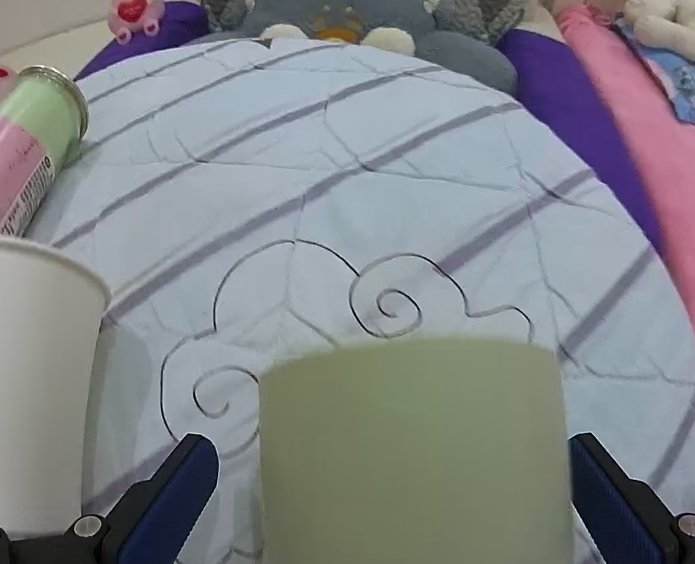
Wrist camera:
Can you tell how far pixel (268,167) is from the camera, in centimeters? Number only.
20.0
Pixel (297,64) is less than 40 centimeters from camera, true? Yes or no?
Yes.
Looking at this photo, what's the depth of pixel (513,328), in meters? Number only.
0.155
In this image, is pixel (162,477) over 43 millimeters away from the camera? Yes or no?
Yes.
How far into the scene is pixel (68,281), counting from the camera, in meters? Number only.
0.113
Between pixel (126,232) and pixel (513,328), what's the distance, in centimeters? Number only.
17.9
